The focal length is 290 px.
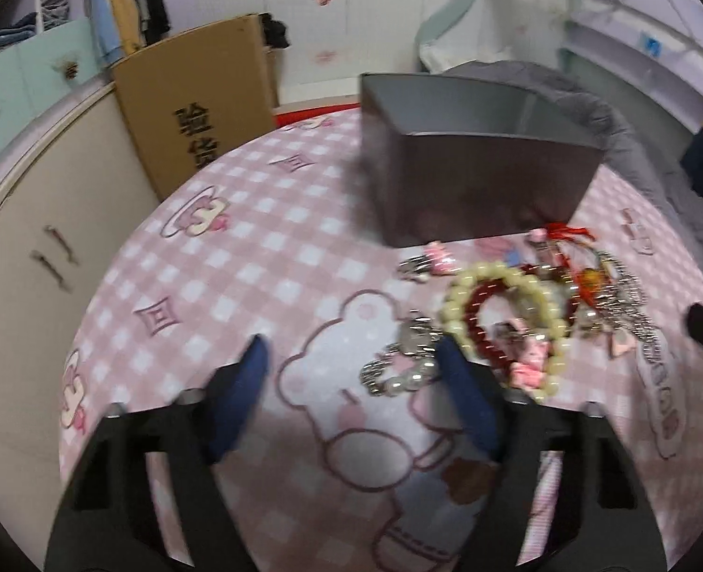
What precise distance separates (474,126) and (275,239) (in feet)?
0.567

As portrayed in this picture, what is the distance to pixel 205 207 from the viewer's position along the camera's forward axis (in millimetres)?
178

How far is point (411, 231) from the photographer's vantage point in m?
0.146

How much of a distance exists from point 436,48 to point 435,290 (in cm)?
158.7

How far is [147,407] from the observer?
0.338 ft

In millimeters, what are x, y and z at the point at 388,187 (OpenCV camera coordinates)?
(17, -46, 129)

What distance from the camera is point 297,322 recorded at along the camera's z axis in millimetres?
131

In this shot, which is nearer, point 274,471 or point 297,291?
point 274,471

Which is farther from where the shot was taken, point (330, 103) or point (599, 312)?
point (330, 103)

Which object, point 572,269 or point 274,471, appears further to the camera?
point 572,269

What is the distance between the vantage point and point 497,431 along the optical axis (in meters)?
0.064

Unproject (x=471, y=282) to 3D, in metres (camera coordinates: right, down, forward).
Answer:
(0.059, -0.001, 0.133)

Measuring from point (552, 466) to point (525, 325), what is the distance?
0.071 meters

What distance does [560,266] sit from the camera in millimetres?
129

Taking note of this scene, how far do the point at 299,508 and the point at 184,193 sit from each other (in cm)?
21.7

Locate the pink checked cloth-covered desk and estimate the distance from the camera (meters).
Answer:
(268, 237), 0.160 meters

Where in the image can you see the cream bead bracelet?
(507, 323)

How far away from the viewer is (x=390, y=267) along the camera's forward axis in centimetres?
14.8

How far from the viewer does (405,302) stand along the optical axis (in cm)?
13.6
